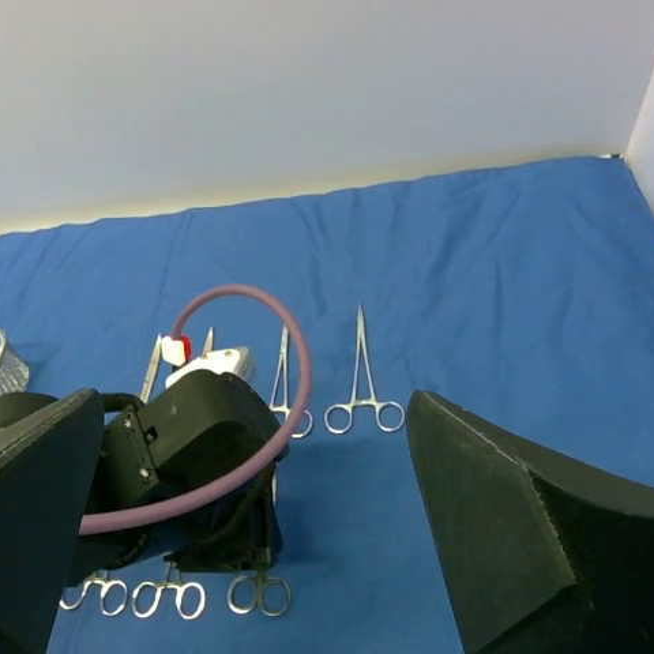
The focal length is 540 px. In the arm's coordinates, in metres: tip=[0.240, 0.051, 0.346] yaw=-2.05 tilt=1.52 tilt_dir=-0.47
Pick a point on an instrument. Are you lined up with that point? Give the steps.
Instrument: pixel (371, 401)
Going straight down, the gripper lands at: (365, 612)
Error right in the image: about 0.029 m
Error up in the image: about 0.187 m
Image right, in the arm's axes = (cos(yaw), sin(yaw)) = (cos(-2.05), sin(-2.05)) = (-0.461, -0.887)
Image up, in the arm's axes = (-sin(yaw), cos(yaw)) = (0.887, -0.461)
Move = error right * image right + error up * image up = 0.029 * (-0.461, -0.887) + 0.187 * (0.887, -0.461) = (0.152, -0.112) m
Target = tip + move = (0.240, 0.051) + (0.152, -0.112) = (0.392, -0.061) m
Distance to move = sqrt(0.152^2 + (-0.112)^2) = 0.189 m
Lined up (within 0.02 m)? 0.189 >= 0.02, so no
